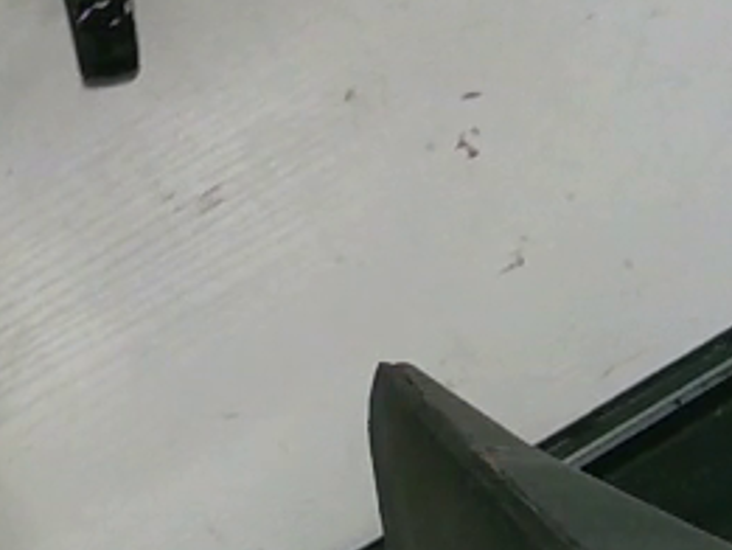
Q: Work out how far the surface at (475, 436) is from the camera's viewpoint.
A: ~4.5 inches
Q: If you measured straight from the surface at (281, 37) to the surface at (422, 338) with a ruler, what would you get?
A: ~4.3 inches
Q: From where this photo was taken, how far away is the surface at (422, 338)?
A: ~14.7 inches
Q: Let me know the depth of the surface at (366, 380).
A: ~14.7 inches
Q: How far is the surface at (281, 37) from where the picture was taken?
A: ~13.0 inches
